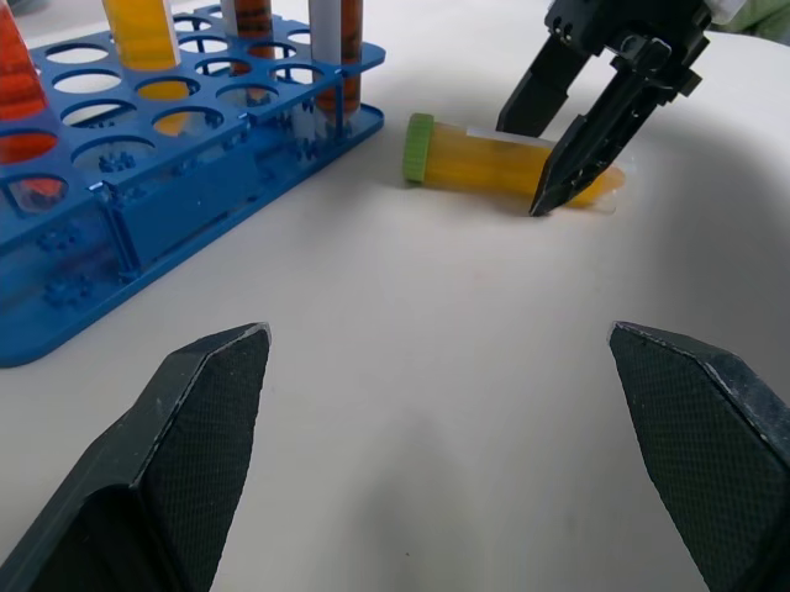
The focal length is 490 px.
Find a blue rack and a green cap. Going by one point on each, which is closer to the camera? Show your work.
Blue rack: pixel (111, 209), depth: about 16.7 cm
Green cap: pixel (421, 123), depth: about 25.0 cm
Depths: 16.7 < 25.0
Closer: blue rack
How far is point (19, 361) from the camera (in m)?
0.16
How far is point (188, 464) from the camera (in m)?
0.07
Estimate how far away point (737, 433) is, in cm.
6.4
